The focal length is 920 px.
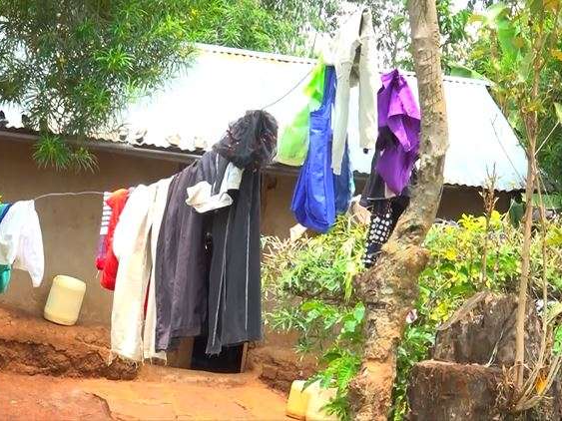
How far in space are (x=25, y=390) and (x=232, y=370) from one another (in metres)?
2.79

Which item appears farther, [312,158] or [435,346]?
[312,158]

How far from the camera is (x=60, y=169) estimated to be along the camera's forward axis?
9.21m

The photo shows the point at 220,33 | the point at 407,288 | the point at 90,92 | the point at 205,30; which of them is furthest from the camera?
the point at 220,33

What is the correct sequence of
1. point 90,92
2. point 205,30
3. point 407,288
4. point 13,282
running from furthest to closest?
point 13,282 → point 205,30 → point 90,92 → point 407,288

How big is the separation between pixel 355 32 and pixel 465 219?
149 cm

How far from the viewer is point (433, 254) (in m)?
5.30

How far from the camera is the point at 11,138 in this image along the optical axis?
8.47m

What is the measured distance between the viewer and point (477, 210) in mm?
9984

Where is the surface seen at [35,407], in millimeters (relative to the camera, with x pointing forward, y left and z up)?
(7934, 2132, -1712)

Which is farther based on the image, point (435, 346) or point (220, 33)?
point (220, 33)

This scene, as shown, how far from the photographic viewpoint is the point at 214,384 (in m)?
9.20

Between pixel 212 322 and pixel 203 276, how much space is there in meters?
0.28

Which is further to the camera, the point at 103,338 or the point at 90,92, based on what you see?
the point at 103,338

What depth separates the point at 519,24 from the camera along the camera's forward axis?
13.7 feet

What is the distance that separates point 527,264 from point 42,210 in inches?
254

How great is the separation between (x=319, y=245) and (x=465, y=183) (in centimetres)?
377

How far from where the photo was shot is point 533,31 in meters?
4.14

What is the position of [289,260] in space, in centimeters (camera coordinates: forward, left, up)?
(588, -6, -32)

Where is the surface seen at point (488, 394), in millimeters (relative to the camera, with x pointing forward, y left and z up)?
(3668, -820, -728)

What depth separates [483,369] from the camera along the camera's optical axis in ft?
12.1

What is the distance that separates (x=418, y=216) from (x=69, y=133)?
393 centimetres

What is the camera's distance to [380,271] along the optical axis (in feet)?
12.6
